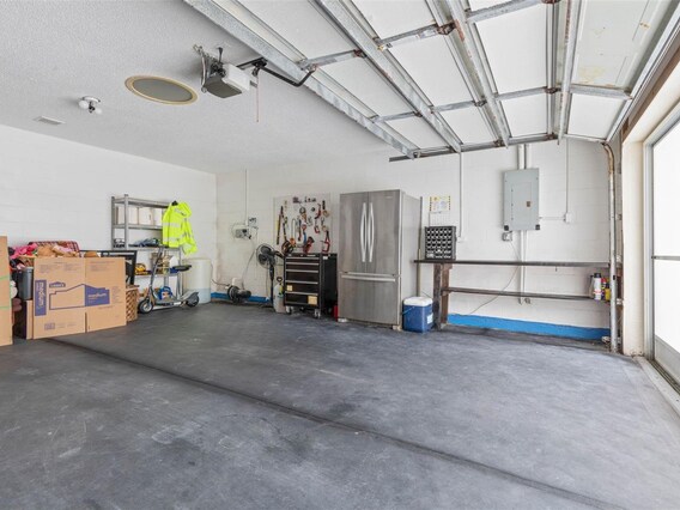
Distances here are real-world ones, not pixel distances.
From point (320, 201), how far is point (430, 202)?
2.06 metres

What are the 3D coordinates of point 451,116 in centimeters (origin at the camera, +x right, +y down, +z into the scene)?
(122, -150, 377)

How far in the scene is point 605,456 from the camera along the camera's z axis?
1842 mm

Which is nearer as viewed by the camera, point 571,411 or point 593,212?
point 571,411

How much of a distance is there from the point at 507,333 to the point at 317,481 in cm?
377

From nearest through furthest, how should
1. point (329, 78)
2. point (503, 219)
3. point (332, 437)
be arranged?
point (332, 437), point (329, 78), point (503, 219)

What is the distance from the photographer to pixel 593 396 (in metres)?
2.60

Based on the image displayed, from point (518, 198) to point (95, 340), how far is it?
5.62m

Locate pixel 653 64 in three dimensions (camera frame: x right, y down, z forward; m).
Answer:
(2.11, -1.28, 2.31)

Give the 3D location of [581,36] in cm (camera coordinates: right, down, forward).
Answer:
(151, -136, 215)

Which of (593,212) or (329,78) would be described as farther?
(593,212)

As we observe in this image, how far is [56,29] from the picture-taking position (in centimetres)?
269

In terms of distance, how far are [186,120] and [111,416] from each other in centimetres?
361

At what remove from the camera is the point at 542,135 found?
432 cm

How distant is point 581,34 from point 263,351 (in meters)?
3.72

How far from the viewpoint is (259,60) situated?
9.76 feet

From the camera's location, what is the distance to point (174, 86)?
361 centimetres

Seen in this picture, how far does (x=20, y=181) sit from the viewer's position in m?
5.01

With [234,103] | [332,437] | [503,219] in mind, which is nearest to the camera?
[332,437]

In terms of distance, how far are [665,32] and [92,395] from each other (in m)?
4.45

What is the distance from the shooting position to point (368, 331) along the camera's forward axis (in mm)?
4783

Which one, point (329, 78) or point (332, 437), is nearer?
point (332, 437)

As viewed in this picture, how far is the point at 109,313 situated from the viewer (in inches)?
192
